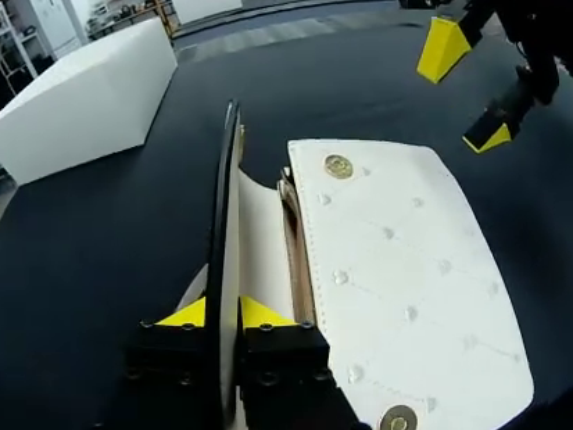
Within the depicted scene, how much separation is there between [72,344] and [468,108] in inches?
22.36

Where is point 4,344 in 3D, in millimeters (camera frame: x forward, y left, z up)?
(190, 301, -160)

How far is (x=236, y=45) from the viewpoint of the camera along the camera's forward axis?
0.687m

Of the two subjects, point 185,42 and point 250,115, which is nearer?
point 250,115

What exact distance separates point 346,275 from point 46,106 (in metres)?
0.460

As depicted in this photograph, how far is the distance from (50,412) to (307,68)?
2.054 feet

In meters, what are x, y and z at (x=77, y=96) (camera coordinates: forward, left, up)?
(0.316, 0.293, 0.170)

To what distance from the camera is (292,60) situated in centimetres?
54.4

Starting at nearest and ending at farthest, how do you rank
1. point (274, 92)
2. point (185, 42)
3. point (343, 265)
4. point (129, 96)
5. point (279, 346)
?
point (279, 346) → point (343, 265) → point (129, 96) → point (274, 92) → point (185, 42)

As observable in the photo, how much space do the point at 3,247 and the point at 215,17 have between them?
1.256 metres

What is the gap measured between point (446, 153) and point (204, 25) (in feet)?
3.619

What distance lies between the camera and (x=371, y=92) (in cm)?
41.5

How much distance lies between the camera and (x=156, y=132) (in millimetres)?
427

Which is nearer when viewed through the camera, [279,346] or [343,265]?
[279,346]

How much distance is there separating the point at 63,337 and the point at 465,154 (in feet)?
1.563

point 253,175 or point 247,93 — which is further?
point 247,93

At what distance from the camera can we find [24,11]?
215.2 cm

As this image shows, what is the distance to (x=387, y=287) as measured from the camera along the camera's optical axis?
13.9 cm

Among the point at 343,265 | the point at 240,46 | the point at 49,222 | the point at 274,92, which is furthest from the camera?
the point at 240,46

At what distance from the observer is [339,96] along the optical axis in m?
0.416

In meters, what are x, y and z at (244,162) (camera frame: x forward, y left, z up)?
(0.339, 0.048, 0.061)

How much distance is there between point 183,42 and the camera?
96.5cm

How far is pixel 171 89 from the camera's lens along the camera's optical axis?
0.546m
